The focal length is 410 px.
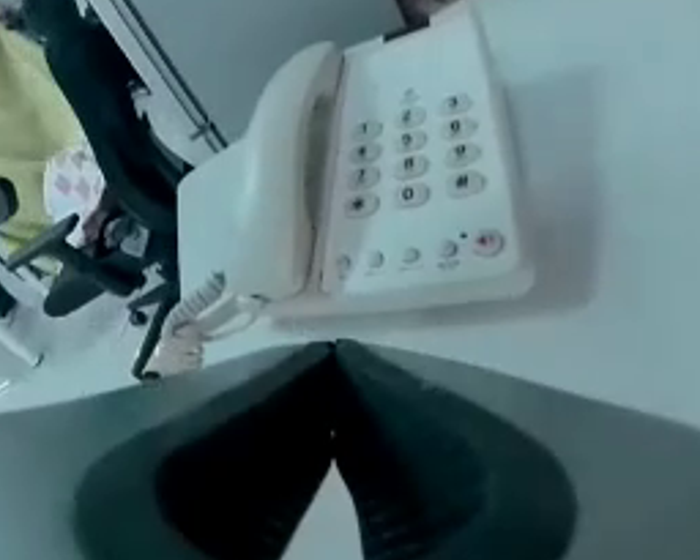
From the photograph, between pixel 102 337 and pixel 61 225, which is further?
pixel 102 337

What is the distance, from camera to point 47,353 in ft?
6.172

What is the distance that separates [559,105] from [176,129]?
710 millimetres

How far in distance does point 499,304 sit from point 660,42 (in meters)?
0.251

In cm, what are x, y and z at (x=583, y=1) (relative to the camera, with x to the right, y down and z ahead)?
(24.5, -26.4, 31.9)

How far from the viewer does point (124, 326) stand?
168.8 cm

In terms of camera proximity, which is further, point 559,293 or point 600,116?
point 600,116

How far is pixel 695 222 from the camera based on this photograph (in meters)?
0.170

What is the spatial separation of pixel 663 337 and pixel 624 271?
37mm

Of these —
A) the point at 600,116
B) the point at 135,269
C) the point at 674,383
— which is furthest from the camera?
the point at 135,269

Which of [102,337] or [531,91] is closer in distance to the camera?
[531,91]

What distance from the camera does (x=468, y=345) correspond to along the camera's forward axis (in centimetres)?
20.1

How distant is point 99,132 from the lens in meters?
0.926

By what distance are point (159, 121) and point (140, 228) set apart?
0.320 meters

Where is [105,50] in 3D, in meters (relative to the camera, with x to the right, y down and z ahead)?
(-0.664, -0.571, 0.872)

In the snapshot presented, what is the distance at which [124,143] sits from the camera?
0.979 m

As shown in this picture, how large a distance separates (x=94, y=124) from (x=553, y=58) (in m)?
1.071

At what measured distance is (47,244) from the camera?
89.2cm

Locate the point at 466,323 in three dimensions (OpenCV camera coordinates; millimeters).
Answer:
(57, 23, 208)

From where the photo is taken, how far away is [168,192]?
3.498 ft

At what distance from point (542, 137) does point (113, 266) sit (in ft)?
3.669

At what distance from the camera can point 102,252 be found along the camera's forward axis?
3.449 feet

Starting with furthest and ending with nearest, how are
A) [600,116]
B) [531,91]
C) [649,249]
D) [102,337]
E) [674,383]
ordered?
[102,337], [531,91], [600,116], [649,249], [674,383]
